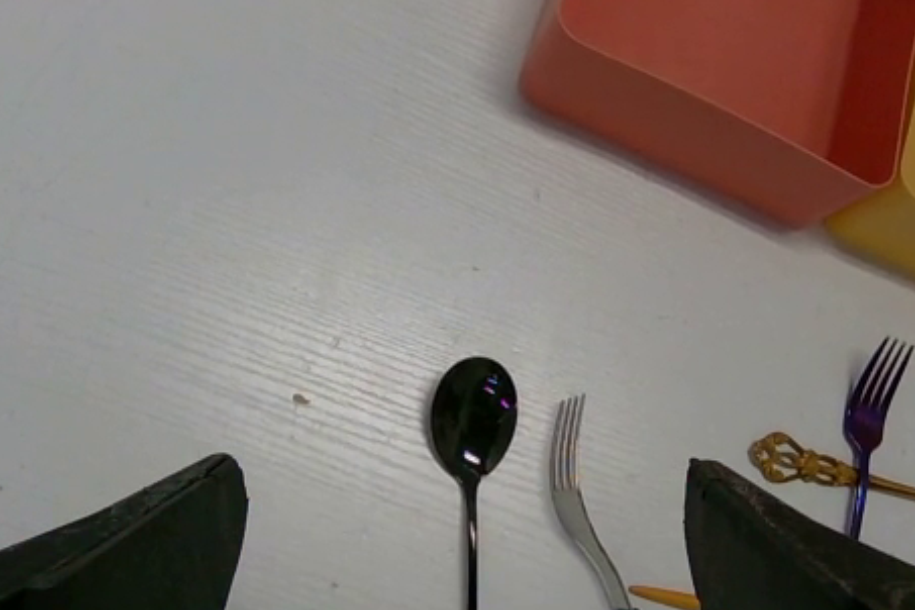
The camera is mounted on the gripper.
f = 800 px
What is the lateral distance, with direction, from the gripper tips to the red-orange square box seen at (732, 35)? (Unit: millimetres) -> Right 139 millimetres
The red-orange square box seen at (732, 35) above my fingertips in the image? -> Yes
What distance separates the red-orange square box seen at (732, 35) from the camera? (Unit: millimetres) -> 443 millimetres
